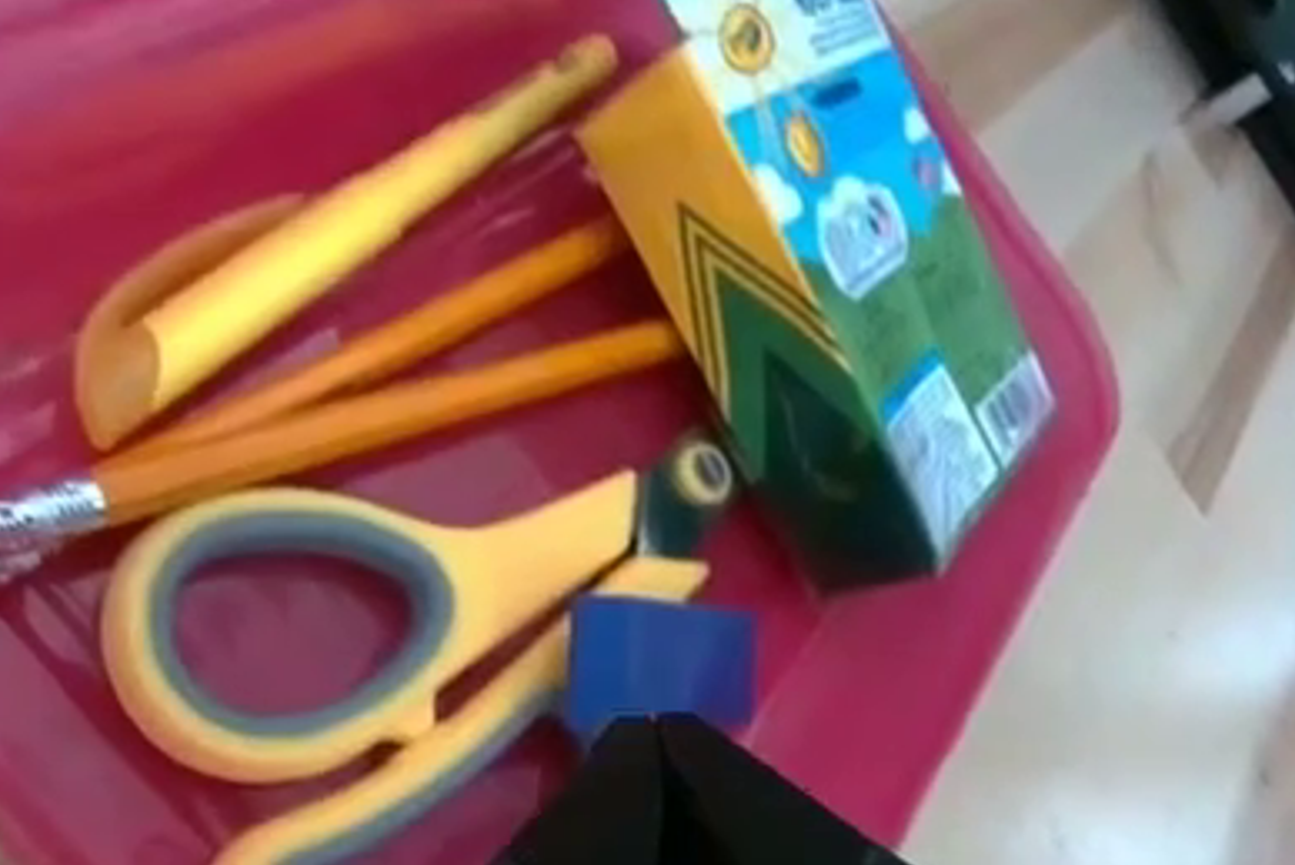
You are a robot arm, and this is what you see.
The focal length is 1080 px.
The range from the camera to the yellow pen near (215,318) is 14.7cm.
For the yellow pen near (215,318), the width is 1.2cm.
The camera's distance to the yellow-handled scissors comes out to 17.6cm.
